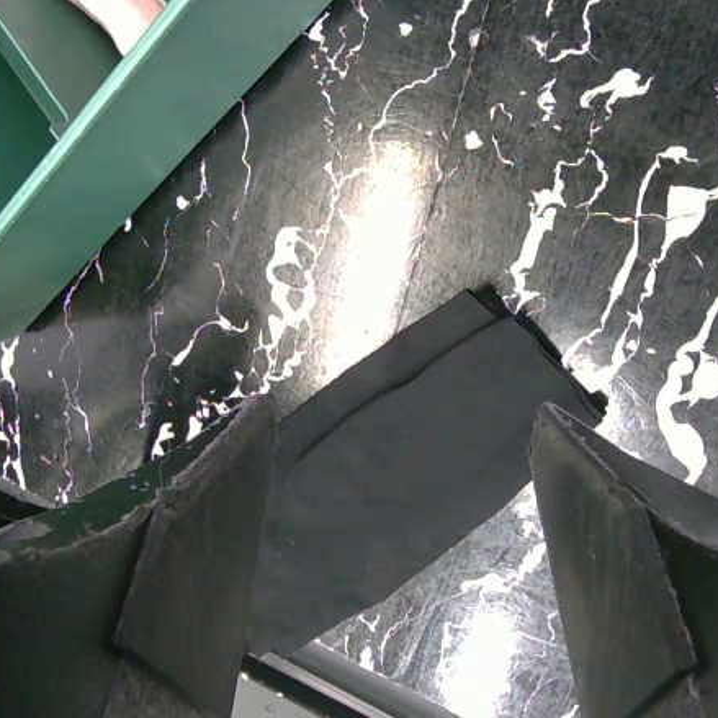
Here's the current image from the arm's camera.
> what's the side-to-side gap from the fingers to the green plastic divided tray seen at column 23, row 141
Left by 16.6 centimeters
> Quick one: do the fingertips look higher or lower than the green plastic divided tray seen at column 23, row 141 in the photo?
Lower
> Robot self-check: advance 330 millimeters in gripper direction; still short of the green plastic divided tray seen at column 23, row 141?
No
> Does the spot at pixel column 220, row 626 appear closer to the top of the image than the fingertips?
No
